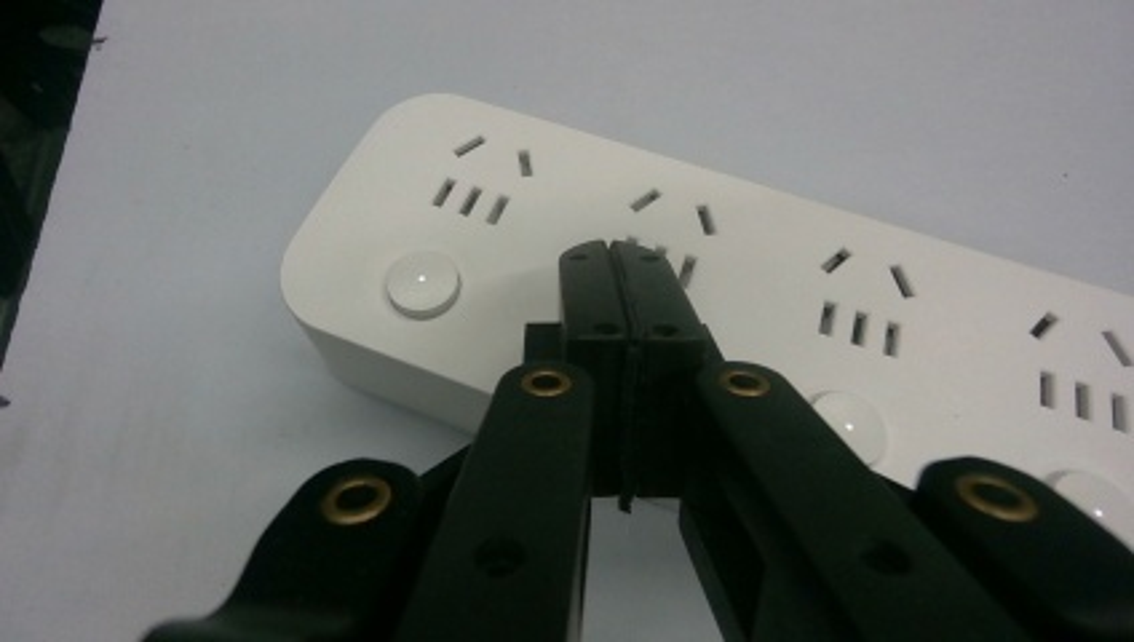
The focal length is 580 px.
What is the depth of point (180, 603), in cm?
11.8
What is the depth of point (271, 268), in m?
0.156
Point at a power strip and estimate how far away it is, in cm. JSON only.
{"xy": [956, 354], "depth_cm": 11.7}
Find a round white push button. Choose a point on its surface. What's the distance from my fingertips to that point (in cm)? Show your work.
Where the fingertips would meet: at (619, 331), depth ≈ 11.2 cm
Round white push button: at (423, 276), depth ≈ 12.1 cm
Forward = object depth − fingertip depth = 12.1 − 11.2 = 0.9 cm
Right of the fingertips ≈ -4.0 cm
Down from the fingertips ≈ -1.1 cm
Straight-line distance = √(forward² + right² + down²) = √(0.9² + (-4.0)² + (-1.1)²) = 4.2 cm
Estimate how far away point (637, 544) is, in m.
0.125
